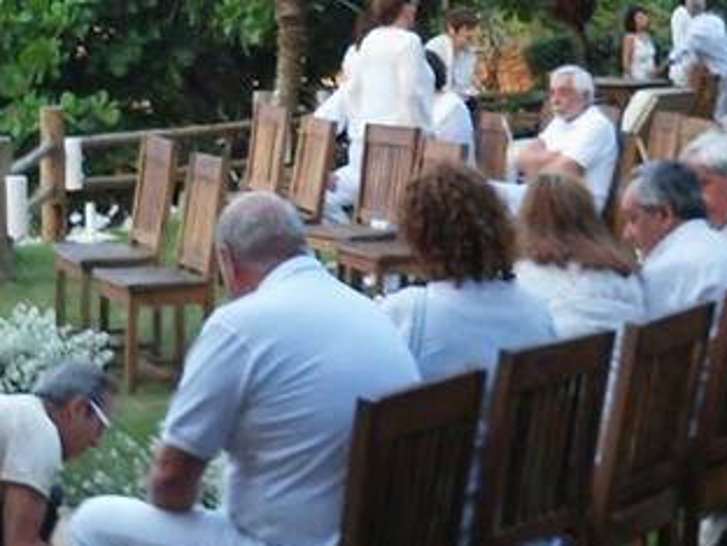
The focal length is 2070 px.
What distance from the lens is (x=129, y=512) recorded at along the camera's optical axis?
13.9 feet

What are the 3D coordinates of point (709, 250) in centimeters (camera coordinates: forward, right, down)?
(554, 90, -6)

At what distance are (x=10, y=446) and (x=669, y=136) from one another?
634 cm

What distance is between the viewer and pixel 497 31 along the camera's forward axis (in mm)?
22597

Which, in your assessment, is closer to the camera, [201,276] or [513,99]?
[201,276]

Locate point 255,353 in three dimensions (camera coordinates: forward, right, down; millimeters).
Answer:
(4078, -213, 158)

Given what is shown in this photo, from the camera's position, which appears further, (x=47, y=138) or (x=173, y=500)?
(x=47, y=138)

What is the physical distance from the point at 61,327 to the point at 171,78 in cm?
887

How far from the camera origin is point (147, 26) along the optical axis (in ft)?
56.5

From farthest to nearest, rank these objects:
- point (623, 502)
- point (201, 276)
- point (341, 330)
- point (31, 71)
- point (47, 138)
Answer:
1. point (31, 71)
2. point (47, 138)
3. point (201, 276)
4. point (623, 502)
5. point (341, 330)

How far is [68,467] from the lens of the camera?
7181 mm

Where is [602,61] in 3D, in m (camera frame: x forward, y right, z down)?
(24.31, 2.76, -2.45)

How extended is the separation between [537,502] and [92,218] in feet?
34.0

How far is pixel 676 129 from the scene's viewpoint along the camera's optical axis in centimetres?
1058

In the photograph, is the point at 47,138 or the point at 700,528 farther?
the point at 47,138

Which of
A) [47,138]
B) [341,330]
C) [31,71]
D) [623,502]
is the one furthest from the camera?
[31,71]

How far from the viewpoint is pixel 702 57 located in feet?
61.2

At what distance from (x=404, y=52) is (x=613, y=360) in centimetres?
492

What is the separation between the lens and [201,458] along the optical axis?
413 cm

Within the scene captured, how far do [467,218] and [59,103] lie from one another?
12220mm

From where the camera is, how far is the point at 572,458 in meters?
4.73

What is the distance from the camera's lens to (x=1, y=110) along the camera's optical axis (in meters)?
16.9

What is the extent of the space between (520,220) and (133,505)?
1.59m
